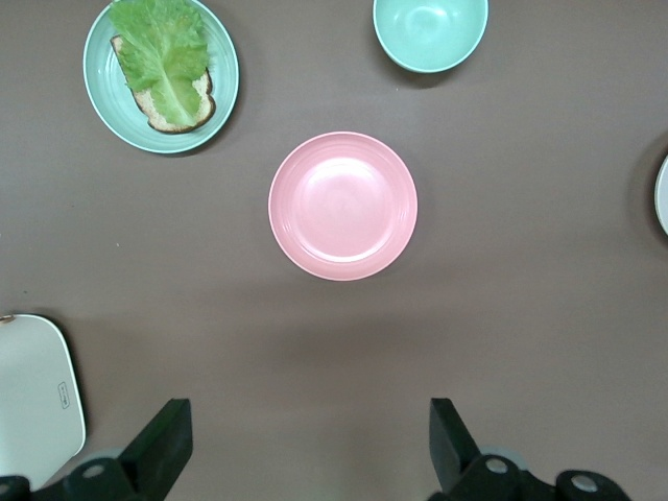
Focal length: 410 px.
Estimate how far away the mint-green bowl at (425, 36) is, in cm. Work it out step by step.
Physical size ~ 12.5 cm
Edge pixels: (377, 36), (481, 36)
Size in pixels = 481 - 377 = 104 px
Depth = focal length * physical size / size in pixels = 410 * 12.5 / 104 = 49.3 cm
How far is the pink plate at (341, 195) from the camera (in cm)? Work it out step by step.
Physical size ~ 19.8 cm
Edge pixels: (290, 258), (395, 153)
Size in pixels = sqrt((395 - 290)**2 + (258 - 153)**2) = 148 px
Depth = focal length * physical size / size in pixels = 410 * 19.8 / 148 = 54.9 cm
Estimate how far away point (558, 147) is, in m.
0.545
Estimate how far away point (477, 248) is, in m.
0.569
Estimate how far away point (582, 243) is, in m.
0.565
